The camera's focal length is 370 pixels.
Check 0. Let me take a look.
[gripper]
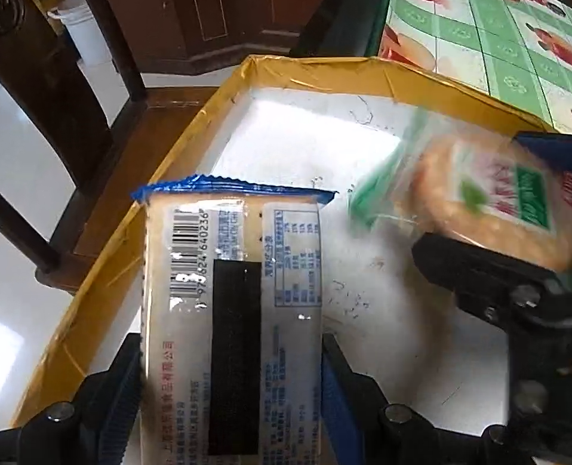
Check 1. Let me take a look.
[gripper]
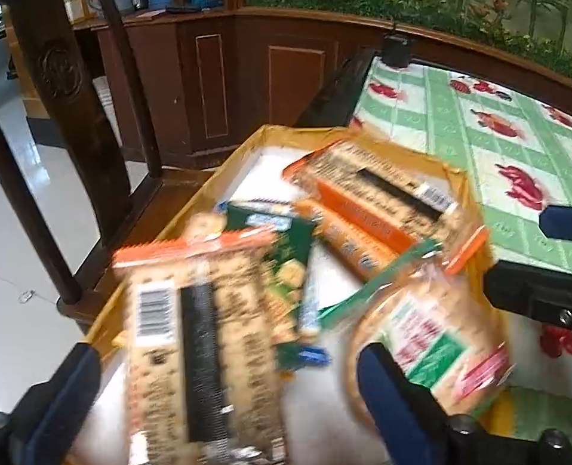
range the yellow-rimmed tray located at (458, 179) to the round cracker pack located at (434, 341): 0.181m.
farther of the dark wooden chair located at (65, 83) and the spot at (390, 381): The dark wooden chair located at (65, 83).
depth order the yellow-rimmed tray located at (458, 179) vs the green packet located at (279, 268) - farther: The yellow-rimmed tray.
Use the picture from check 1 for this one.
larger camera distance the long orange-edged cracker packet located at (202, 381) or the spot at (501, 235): The spot at (501, 235).
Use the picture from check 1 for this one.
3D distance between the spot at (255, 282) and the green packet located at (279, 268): 0.033m.
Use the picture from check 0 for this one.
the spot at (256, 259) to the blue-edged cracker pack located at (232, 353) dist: 0.029m.
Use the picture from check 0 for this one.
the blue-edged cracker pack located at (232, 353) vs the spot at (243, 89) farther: The spot at (243, 89).
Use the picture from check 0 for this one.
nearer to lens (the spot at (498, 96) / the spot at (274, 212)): The spot at (274, 212).
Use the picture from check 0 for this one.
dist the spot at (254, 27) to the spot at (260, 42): 0.072m.
